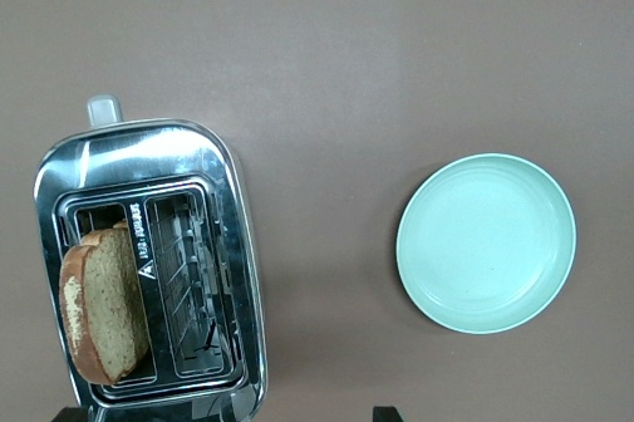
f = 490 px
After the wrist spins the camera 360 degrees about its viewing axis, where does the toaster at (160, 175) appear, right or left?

left

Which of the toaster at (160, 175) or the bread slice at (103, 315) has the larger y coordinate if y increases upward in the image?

the toaster

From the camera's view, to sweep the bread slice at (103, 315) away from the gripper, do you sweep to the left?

yes

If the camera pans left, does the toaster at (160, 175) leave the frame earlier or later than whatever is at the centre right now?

later

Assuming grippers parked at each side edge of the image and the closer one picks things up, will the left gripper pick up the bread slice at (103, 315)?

yes

